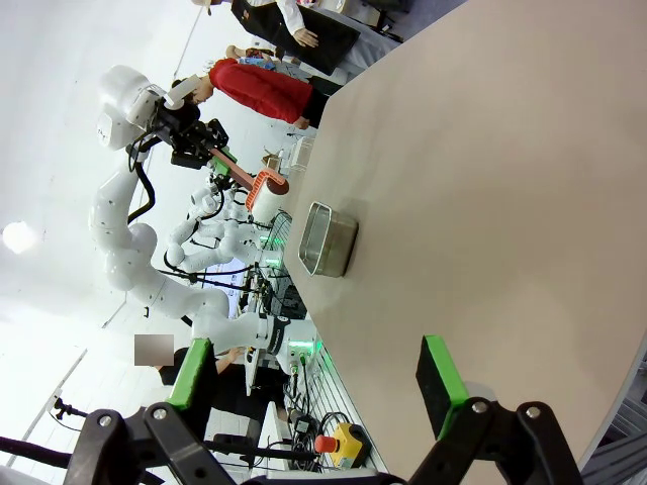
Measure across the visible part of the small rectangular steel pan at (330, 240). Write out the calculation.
Real span: about 11.3 cm
Opposite edges: (319, 275), (336, 211)
Apparent span = sqrt((336 - 319)^2 + (275 - 211)^2) = 66 px
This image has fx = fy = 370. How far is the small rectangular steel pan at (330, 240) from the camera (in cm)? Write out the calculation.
Depth = focal length * real span / apparent span = 370 * 11.3 / 66 = 63.3 cm
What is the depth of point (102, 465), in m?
0.067
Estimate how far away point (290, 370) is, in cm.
112.7
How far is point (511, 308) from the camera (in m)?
0.269
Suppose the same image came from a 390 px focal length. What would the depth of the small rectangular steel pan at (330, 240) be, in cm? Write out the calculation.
Depth = focal length * real span / apparent span = 390 * 11.3 / 66 = 66.8 cm
